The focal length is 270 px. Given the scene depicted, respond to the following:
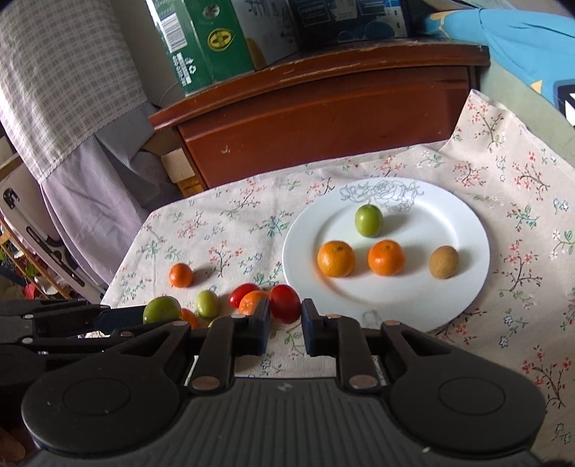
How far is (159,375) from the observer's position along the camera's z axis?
0.055 meters

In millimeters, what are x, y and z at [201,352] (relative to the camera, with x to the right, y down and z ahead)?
(-24, 32, 72)

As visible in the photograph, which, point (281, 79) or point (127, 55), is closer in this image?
point (281, 79)

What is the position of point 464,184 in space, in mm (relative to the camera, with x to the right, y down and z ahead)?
(228, -73, 277)

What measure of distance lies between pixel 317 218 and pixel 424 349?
235mm

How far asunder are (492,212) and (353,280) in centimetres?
18.1

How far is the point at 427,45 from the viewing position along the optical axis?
22.3cm

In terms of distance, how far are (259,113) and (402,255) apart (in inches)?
10.24

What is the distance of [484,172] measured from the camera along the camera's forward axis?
271mm

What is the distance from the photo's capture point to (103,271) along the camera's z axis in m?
0.582

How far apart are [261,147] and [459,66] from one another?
0.314m

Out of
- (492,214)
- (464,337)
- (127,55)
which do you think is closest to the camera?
(464,337)

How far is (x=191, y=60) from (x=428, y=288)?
379 mm

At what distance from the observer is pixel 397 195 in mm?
289

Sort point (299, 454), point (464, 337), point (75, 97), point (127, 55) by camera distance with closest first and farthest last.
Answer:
1. point (299, 454)
2. point (464, 337)
3. point (75, 97)
4. point (127, 55)

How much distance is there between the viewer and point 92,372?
5.0 centimetres

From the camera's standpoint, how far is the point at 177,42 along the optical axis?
26.0cm

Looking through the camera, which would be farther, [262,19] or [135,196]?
[135,196]

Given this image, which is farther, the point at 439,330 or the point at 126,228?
the point at 126,228

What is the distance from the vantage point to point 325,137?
35.5 cm

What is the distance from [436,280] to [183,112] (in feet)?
1.207

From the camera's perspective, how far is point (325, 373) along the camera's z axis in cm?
18.5

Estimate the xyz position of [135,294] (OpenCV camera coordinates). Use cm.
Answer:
(-20.2, 7.2, 32.0)
